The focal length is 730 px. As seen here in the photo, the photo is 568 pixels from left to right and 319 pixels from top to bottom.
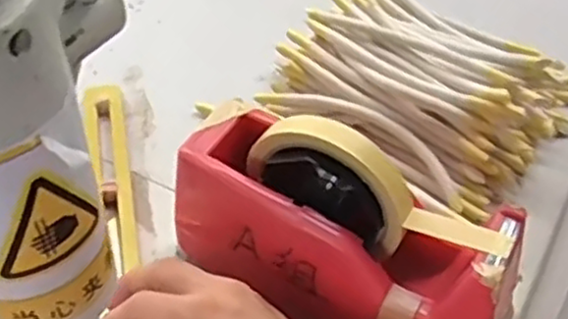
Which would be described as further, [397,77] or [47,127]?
[397,77]

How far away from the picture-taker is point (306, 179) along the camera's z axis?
16.04 inches

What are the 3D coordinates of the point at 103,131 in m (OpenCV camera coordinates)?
(-0.137, -0.022, 0.552)

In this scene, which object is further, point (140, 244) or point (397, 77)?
point (397, 77)

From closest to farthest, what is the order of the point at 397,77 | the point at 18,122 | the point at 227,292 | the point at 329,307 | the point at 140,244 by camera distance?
the point at 18,122 < the point at 227,292 < the point at 329,307 < the point at 140,244 < the point at 397,77

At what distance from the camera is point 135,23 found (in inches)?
26.29

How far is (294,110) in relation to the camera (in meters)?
0.553

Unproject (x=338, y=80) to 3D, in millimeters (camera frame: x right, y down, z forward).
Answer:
(41, -59, 552)

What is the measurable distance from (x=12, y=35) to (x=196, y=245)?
0.871 feet

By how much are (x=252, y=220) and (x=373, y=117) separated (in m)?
0.166

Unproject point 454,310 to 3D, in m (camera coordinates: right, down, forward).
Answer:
(0.087, 0.077, 0.368)

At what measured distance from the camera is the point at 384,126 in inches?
20.72

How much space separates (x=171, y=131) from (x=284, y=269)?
19.9 cm

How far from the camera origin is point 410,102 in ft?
1.692

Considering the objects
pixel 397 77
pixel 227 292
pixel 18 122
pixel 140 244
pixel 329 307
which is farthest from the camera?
pixel 397 77

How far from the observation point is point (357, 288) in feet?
1.288

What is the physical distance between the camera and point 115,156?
53.0 cm

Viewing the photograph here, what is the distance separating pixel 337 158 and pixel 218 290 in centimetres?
9.2

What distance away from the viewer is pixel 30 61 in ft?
0.648

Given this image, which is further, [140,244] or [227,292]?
[140,244]

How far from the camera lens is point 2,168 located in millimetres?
210

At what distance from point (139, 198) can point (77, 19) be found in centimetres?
22.7

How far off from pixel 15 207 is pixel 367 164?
7.66 inches
